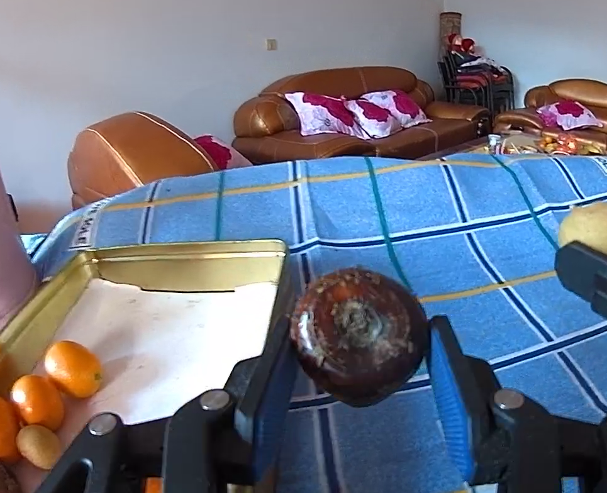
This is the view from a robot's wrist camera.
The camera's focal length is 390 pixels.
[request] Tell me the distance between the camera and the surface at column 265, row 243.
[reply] Around 29 cm.
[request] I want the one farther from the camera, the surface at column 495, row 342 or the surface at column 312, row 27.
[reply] The surface at column 312, row 27.
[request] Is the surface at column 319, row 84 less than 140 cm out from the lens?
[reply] No.
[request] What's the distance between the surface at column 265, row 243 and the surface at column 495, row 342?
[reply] Around 18 cm.
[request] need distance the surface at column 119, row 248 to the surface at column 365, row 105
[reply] Around 258 cm.
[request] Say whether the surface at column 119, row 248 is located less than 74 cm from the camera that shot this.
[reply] Yes.
